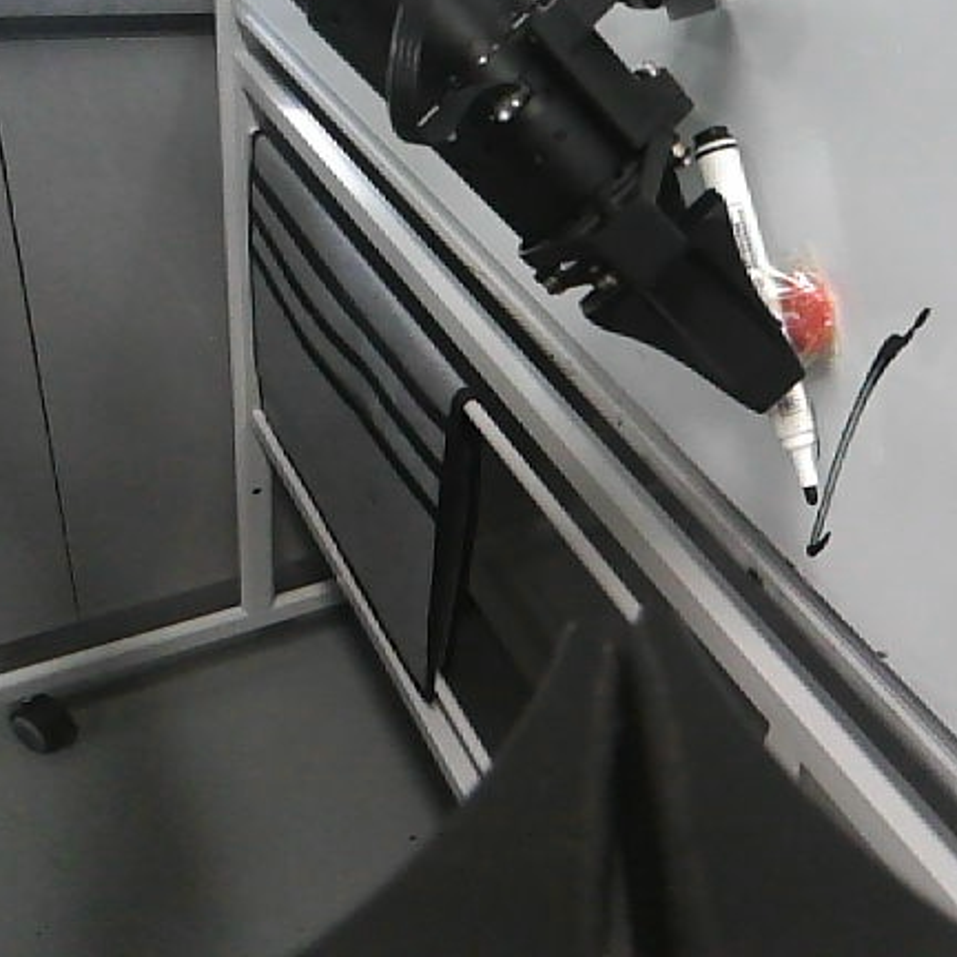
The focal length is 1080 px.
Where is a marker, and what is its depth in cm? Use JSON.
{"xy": [716, 149], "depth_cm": 36.9}
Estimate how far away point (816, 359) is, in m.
0.382
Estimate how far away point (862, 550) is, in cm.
38.5
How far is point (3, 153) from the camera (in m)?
0.872
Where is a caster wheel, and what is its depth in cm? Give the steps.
Location: (40, 723)
Endpoints: (21, 702), (65, 746)
Span in pixels = √((65 − 21)² + (746 − 702)²) = 62 px
Physical span ≈ 6.7 cm
Distance from the camera = focal length × physical span / span in pixels = 1080 × 6.7 / 62 = 116.7 cm
